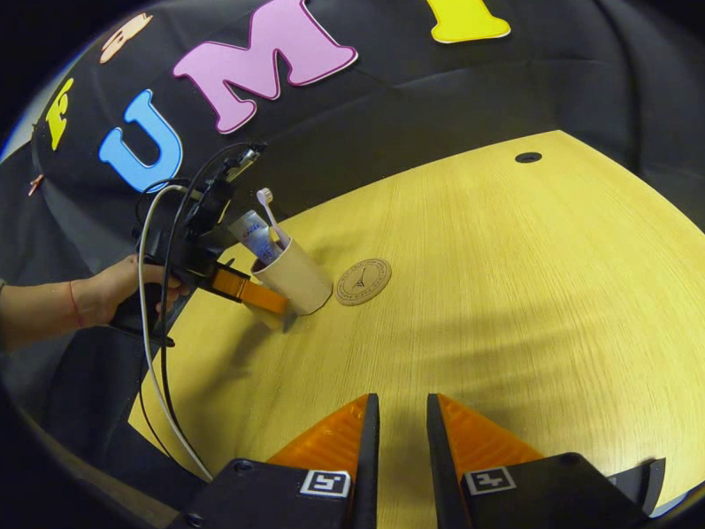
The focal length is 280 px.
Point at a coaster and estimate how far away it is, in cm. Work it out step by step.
Position in the image: (364, 279)
Opposite edges: (337, 298), (388, 264)
Apparent size = √((388 - 337)² + (298 - 264)²) = 61 px
Real size ≈ 8.9 cm
Depth = focal length · real size / apparent size = 280 · 8.9 / 61 = 40.9 cm
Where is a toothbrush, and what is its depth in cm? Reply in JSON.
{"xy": [266, 200], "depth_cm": 33.2}
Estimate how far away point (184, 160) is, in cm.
54.1
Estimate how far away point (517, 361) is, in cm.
21.0
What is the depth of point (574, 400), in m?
0.158
